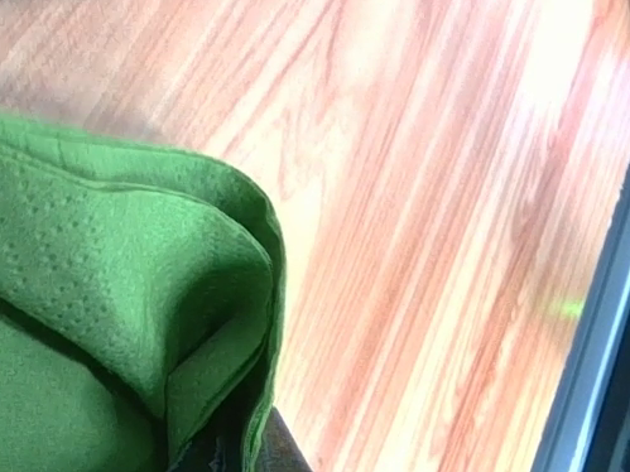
How far into the scene is pixel (x=620, y=405), counting from the camera? Answer in inches. Leave out the unit. Answer: 13.6
How far does pixel (x=44, y=346) lie from the point of view of this shot? Answer in inches. Leave out the unit. Answer: 4.2
What's the range from the camera to pixel (x=46, y=171)? Answer in inches. Leave out the unit. Answer: 3.8
Tell me the distance from the camera to pixel (x=453, y=256). Answer in inches. Leave out the unit. Answer: 9.0
Report the depth value at pixel (x=337, y=263). Answer in inches. Leave out the unit. Answer: 7.1
Roughly how much farther back than pixel (x=480, y=41) is pixel (x=609, y=376)? Answer in inches. Leave out the unit. Answer: 4.4
